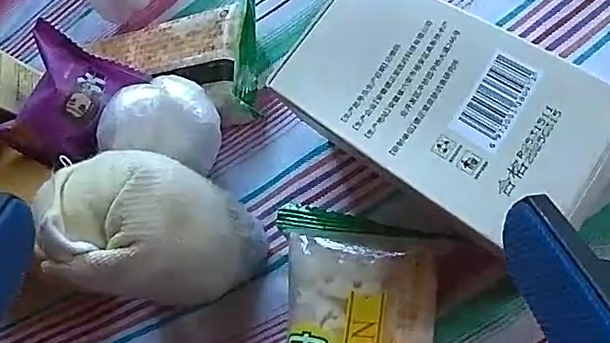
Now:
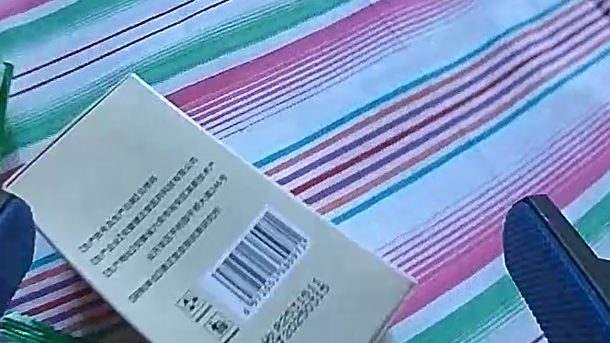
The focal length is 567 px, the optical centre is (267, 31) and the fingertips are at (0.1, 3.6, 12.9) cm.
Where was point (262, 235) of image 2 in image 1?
[497, 76]
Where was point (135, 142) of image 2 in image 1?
[375, 17]
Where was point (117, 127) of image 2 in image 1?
[357, 9]
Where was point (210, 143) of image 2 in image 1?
[442, 7]
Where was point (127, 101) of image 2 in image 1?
out of view
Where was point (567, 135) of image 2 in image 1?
out of view
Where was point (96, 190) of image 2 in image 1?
[349, 67]
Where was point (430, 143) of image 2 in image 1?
out of view
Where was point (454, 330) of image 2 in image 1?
out of view
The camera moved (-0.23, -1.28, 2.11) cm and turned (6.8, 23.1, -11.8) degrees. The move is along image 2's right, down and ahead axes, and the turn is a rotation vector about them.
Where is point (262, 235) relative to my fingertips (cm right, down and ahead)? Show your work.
In image 1: (497, 76)
Lens distortion: large, but it has little effect on this depth
Corrected for the turn = (497, 76) rotated by (-6.8, -23.1, 11.8) degrees = (240, 161)
Parallax in y = 161 - 235 = -74 px
Pixels from centre = 161 - 31 = 130 px
Depth = (focal length * move down - pixels from centre * move ahead) / parallax = (567 * (-1.28) - 130 * 2.11) / (-74) = (-725.76 - 274.3) / (-74) = -1000.06 / (-74) = 13.5 cm
Right of the camera: about -0.1 cm
Down from the camera: about 5.1 cm
From the fingertips = (right, down, depth) - fingertips = (-0.1, 5.1, 13.5) - (0.1, 3.6, 12.9) = (-0.2, 1.5, 0.6) cm
Between the fingers? maybe
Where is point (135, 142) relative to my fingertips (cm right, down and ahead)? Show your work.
In image 1: (375, 17)
Lens distortion: small
Corrected for the turn = (375, 17) rotated by (-6.8, -23.1, 11.8) degrees = (138, 84)
Parallax in y = 84 - 142 = -58 px
Pixels from centre = 84 - 31 = 53 px
Depth = (focal length * move down - pixels from centre * move ahead) / parallax = (567 * (-1.28) - 53 * 2.11) / (-58) = (-725.76 - 111.83) / (-58) = -837.59 / (-58) = 14.4 cm
Right of the camera: about -3.5 cm
Down from the camera: about 2.9 cm
From the fingertips = (right, down, depth) - fingertips = (-3.5, 2.9, 14.4) - (0.1, 3.6, 12.9) = (-3.6, -0.7, 1.5) cm
Between the fingers? no
